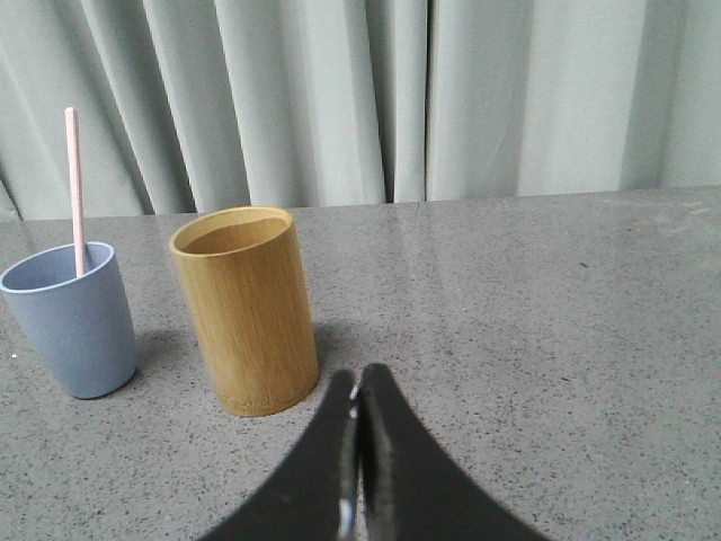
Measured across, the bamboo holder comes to 7.7 cm.
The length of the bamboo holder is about 14.7 cm.
